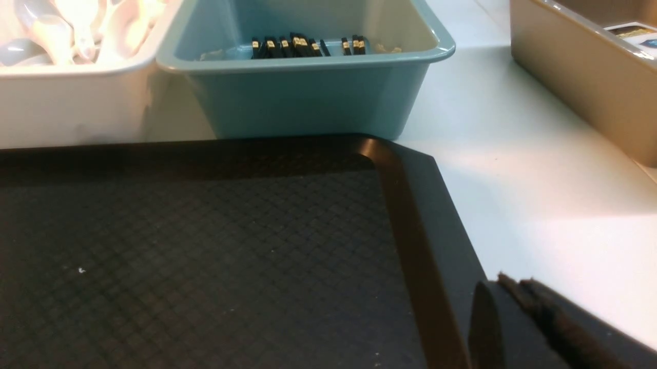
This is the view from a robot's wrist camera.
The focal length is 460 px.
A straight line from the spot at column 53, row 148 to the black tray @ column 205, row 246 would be 18 cm long.
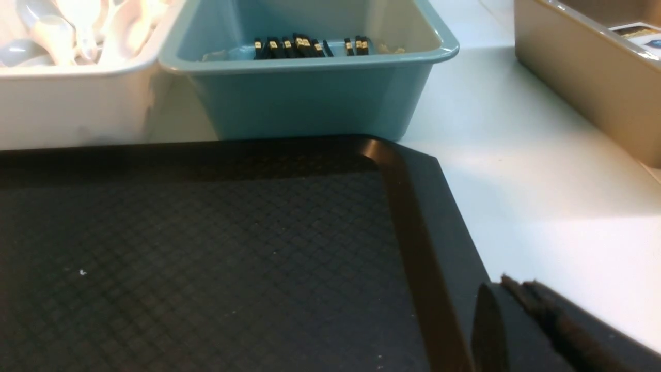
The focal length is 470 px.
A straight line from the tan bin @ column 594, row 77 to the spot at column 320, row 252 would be 30 cm long.
